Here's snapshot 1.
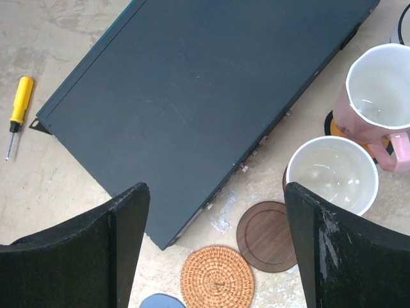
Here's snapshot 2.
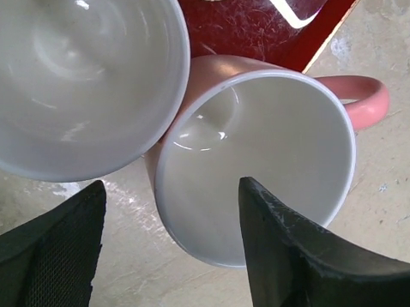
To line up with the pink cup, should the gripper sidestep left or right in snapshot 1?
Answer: right
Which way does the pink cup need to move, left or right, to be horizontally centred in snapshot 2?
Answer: left
